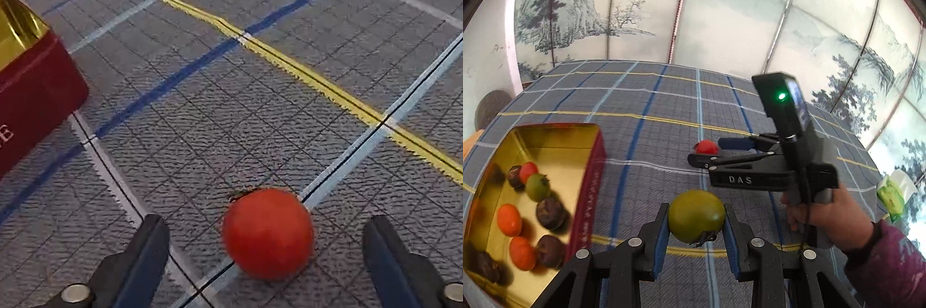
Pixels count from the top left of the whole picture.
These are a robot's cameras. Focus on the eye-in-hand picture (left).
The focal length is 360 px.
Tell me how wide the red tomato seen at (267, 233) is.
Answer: 31 millimeters
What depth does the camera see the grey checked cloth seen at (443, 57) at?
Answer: 189 millimeters
